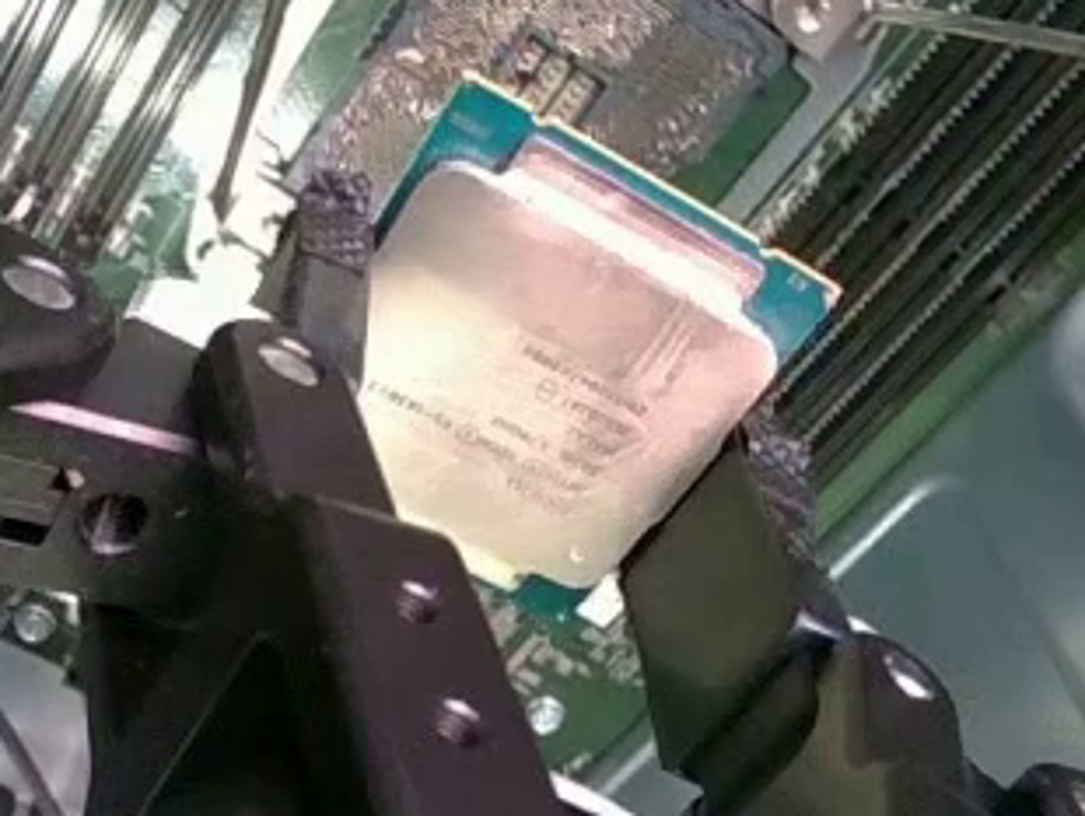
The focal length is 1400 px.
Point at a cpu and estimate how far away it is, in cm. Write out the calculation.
Pixel: (572, 344)
Edges: (373, 257), (705, 458)
Size in the image = √((705 − 373)² + (458 − 257)²) = 388 px
True size ≈ 4.2 cm
Distance from the camera = focal length × true size ÷ size in the image = 1400 × 4.2 ÷ 388 = 15.2 cm
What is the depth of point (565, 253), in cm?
13.6
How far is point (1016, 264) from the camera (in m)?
0.216
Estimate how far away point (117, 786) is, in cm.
10.0
